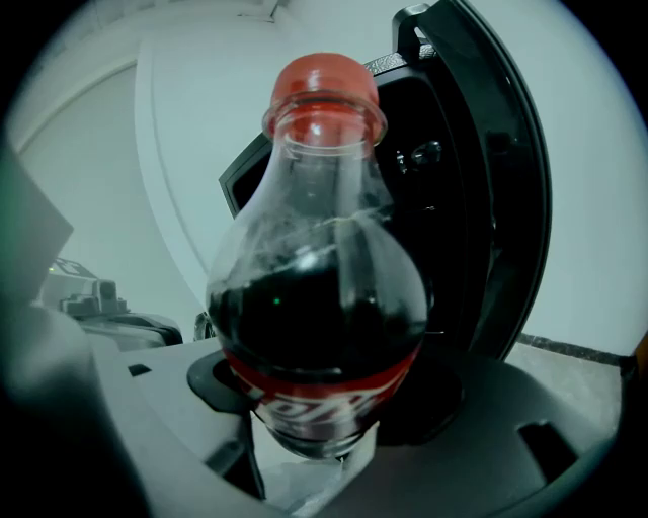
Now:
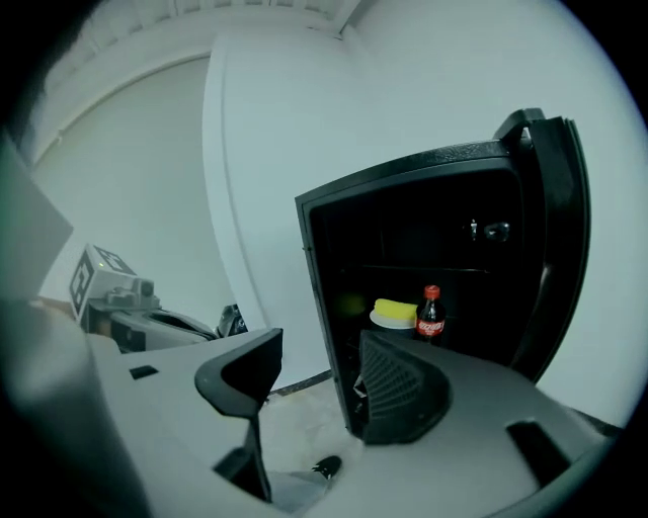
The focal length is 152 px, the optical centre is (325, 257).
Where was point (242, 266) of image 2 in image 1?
[197, 268]
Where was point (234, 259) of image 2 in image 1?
[187, 262]
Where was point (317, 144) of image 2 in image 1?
[253, 127]
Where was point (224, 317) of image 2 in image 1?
[197, 325]
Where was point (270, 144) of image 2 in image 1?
[204, 136]
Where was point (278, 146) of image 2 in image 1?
[213, 136]
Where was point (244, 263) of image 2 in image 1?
[198, 264]
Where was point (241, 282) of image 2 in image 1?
[200, 285]
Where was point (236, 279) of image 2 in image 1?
[194, 283]
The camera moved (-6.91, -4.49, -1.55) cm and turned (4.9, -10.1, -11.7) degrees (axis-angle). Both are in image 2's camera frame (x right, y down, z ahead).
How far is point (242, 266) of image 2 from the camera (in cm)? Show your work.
In image 1: (197, 268)
Lens distortion: too large to triangulate
Estimated depth ≈ 63.2 cm
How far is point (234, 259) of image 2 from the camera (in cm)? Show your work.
In image 1: (187, 262)
Lens distortion: too large to triangulate
Estimated depth ≈ 61.6 cm
